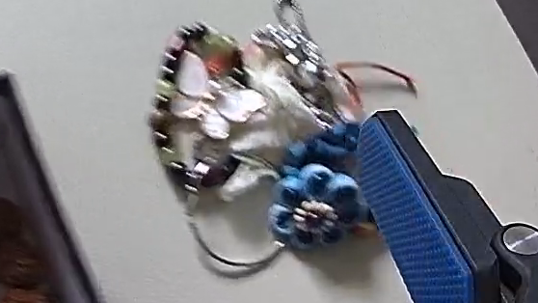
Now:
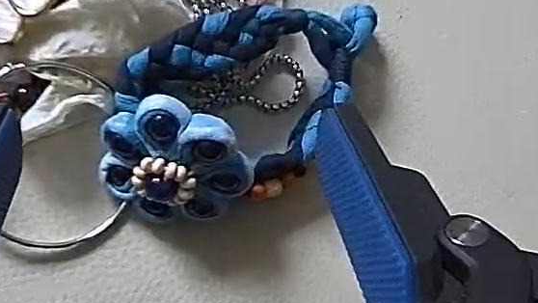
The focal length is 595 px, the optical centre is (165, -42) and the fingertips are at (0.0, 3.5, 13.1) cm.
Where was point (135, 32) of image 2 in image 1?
[292, 134]
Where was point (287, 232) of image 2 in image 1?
[373, 257]
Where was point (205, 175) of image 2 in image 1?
[342, 211]
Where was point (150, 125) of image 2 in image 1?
[311, 181]
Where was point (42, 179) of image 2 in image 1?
[231, 222]
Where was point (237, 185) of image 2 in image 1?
[355, 219]
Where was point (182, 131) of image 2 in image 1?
[332, 183]
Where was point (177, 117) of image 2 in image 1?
[329, 175]
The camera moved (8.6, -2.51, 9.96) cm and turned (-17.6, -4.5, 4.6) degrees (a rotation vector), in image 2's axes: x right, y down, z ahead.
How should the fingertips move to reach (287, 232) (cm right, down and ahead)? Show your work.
Same point in image 1: (373, 257)
Lens distortion: too large to triangulate
Depth ≈ 15.1 cm
Right of the camera ≈ 3.4 cm
Down from the camera ≈ 7.6 cm
Offset = (right, down, depth) - fingertips = (3.4, 7.6, 15.1) - (0.0, 3.5, 13.1) = (3.4, 4.1, 2.0) cm
Would the fingertips close on that exact spot? no
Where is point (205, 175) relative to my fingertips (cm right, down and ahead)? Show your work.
Same point in image 1: (342, 211)
Lens distortion: too large to triangulate
Depth ≈ 13.6 cm
Right of the camera ≈ 1.0 cm
Down from the camera ≈ 5.2 cm
Offset = (right, down, depth) - fingertips = (1.0, 5.2, 13.6) - (0.0, 3.5, 13.1) = (1.0, 1.7, 0.5) cm
Would the fingertips close on that exact spot? maybe
